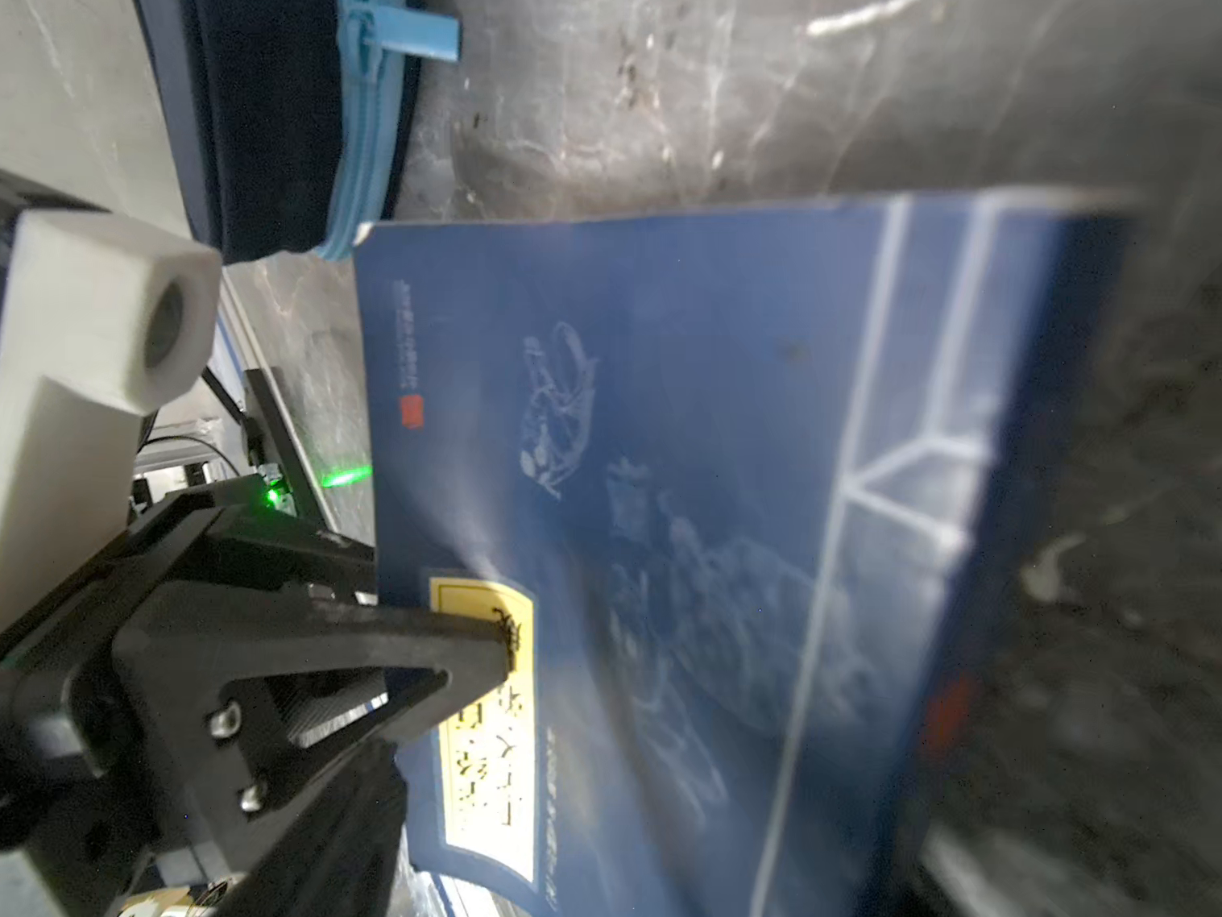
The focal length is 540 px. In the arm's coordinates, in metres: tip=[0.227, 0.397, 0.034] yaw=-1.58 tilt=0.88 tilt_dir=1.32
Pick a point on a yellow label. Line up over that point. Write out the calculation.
Yellow label: pixel (492, 734)
Spot straight below the gripper: (661, 716)
Offset right in the picture ≈ -0.055 m
Offset up in the picture ≈ -0.037 m
Picture right, in the arm's axes = (cos(yaw), sin(yaw)) = (cos(-1.58), sin(-1.58)) = (-0.009, -1.000)
Picture up, in the arm's axes = (-sin(yaw), cos(yaw)) = (1.000, -0.009)
Move = offset right × picture right + offset up × picture up = -0.055 × (-0.009, -1.000) + (-0.037) × (1.000, -0.009) = (-0.037, 0.055) m
Target = tip + move = (0.227, 0.397) + (-0.037, 0.055) = (0.190, 0.452) m
Length of the move = √((-0.037)² + 0.055²) = 0.066 m
Already lined up (within 0.02 m)? 0.066 ≥ 0.02, so no
